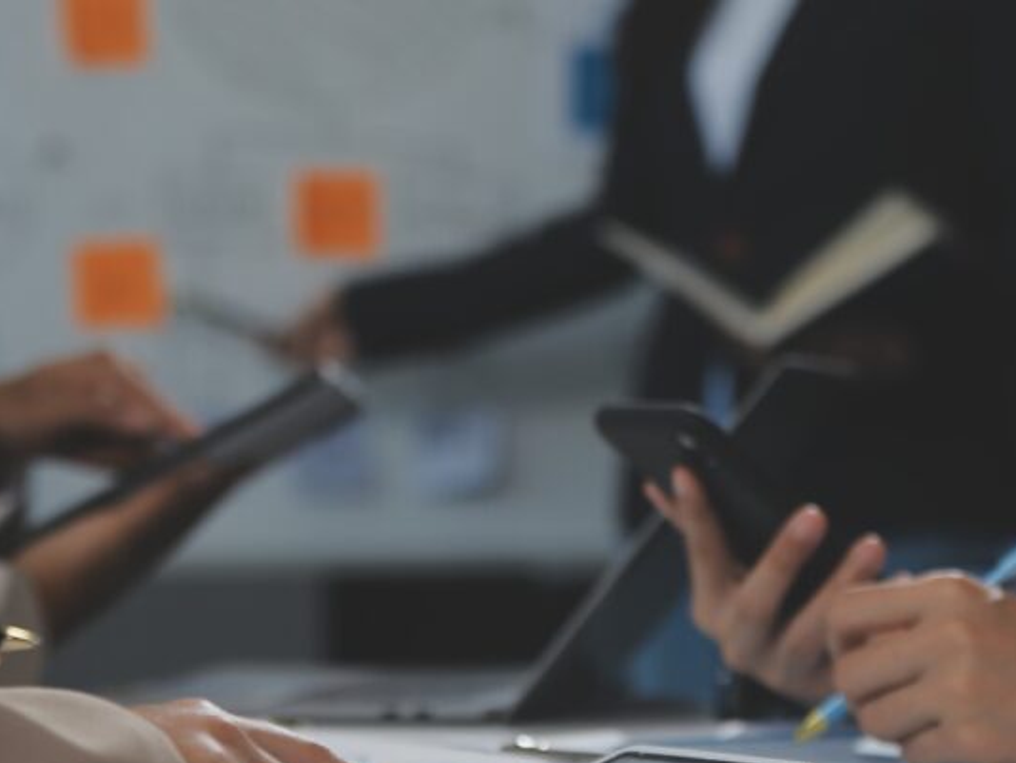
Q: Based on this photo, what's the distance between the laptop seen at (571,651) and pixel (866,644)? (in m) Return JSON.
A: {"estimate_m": 0.19}
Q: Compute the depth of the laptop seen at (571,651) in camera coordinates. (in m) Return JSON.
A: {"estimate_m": 1.27}
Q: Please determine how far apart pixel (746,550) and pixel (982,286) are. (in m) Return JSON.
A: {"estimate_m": 0.72}
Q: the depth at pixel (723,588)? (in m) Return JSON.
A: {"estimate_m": 1.23}
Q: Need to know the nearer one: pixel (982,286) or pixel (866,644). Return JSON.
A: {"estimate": "pixel (866,644)"}
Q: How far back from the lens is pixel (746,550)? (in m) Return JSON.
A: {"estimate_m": 1.21}
